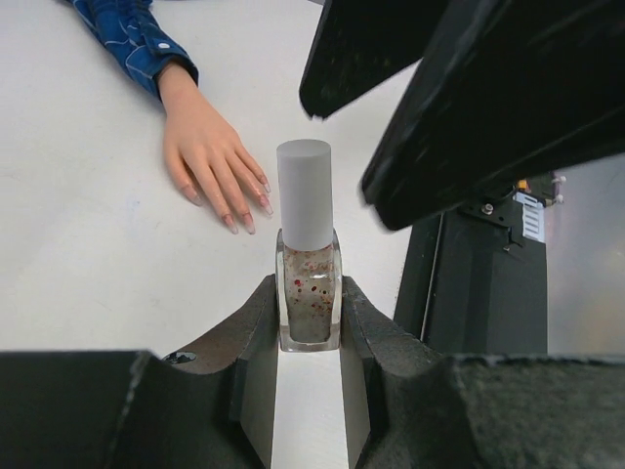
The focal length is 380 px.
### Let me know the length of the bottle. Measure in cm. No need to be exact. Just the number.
7

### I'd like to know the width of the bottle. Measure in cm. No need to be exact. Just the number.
2

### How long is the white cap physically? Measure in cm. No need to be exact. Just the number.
3

